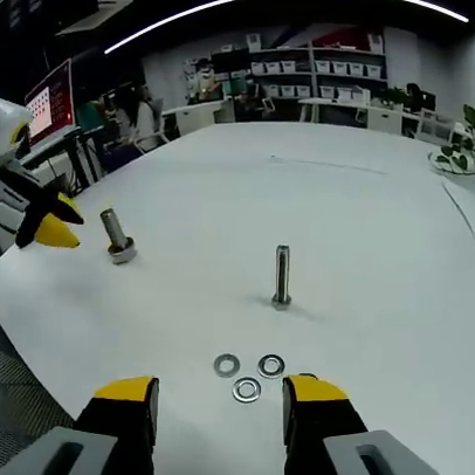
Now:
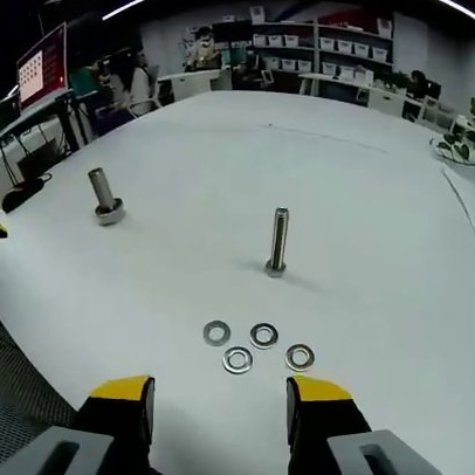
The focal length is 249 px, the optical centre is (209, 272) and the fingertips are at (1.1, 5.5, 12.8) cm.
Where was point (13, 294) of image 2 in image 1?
[28, 325]
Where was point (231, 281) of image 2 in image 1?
[238, 316]
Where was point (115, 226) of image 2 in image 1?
[127, 264]
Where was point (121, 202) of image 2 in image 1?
[132, 242]
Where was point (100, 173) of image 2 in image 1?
[111, 214]
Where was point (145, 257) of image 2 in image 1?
[157, 295]
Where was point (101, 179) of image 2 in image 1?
[112, 219]
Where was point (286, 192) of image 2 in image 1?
[288, 224]
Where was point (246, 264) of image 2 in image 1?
[252, 299]
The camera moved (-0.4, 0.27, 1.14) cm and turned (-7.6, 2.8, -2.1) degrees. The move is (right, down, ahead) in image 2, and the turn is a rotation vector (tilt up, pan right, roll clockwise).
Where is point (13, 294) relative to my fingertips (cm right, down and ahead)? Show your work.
Same point in image 1: (28, 325)
Lens distortion: too large to triangulate
Depth by eye ~ 22.3 cm
Right of the camera ~ -23.1 cm
Down from the camera ~ 2.6 cm
Offset = (right, down, depth) - fingertips = (-23.1, 2.6, 22.3) - (1.1, 5.5, 12.8) = (-24.2, -2.9, 9.5) cm
Would closing now pinch that exact spot? no
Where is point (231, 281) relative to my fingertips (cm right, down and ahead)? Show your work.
Same point in image 1: (238, 316)
Lens distortion: small
With the camera's turn undone = (238, 316) rotated by (7.6, -2.8, 2.1) degrees = (224, 283)
Shift in x = 224 - 231 = -7 px, too small to triangulate
Depth by eye ~ 20.0 cm
Right of the camera = (x - centre x) * depth / focal length = (231 - 209) * 20.0 / 249 = 1.8 cm
Down from the camera = (y - centre y) * depth / focal length = (281 - 272) * 20.0 / 249 = 0.7 cm
Offset = (right, down, depth) - fingertips = (1.8, 0.7, 20.0) - (1.1, 5.5, 12.8) = (0.7, -4.8, 7.2) cm
Would closing now pinch that exact spot? no
